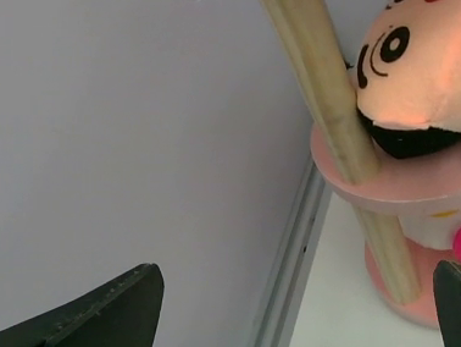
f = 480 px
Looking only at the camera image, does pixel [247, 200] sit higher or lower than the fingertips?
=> higher
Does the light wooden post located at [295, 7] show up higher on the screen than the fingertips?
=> yes
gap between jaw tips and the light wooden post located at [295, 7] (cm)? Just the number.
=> 14.5
